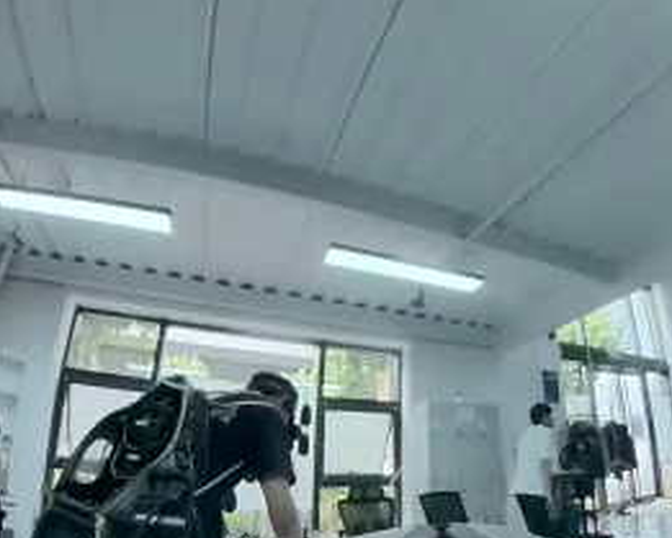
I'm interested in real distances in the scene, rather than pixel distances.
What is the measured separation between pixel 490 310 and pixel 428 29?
3309 mm

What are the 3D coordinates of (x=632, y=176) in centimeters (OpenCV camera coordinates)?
(186.9, -68.3, 205.5)

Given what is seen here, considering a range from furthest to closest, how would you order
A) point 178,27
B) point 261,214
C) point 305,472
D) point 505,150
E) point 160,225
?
1. point 305,472
2. point 261,214
3. point 160,225
4. point 505,150
5. point 178,27

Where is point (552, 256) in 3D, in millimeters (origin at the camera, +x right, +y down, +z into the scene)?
(1706, -144, 2798)

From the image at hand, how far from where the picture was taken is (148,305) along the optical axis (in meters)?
3.975

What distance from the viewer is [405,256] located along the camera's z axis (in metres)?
3.314

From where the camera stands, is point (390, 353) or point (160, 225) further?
point (390, 353)

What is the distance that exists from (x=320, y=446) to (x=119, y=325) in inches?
95.40

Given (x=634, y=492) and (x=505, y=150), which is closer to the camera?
(x=505, y=150)

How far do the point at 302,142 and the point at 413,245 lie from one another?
130.3 cm

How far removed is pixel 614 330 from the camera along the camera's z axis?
5267 mm

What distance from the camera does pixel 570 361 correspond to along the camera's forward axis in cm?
495.9

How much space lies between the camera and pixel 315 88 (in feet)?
6.518

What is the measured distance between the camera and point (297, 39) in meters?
1.756

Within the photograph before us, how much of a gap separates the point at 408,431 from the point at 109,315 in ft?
11.101

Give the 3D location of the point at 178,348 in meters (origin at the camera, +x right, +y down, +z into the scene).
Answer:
(-1.641, 0.781, 4.025)

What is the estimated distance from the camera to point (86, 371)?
12.138ft

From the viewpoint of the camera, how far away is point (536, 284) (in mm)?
3522

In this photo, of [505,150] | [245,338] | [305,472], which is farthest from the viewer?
[245,338]

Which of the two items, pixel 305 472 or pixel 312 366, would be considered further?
pixel 312 366

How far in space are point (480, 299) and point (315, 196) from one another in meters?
2.342

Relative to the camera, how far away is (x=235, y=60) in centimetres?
188.7

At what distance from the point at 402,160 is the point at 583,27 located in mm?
1236
